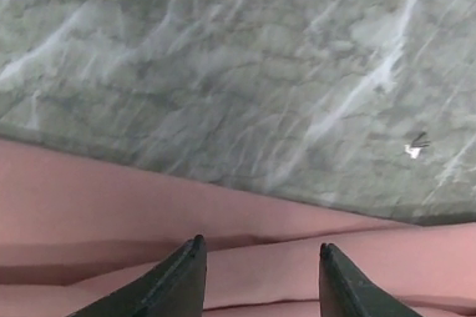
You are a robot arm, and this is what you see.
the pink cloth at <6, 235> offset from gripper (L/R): left: 79 mm
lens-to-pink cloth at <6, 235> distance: 149 mm
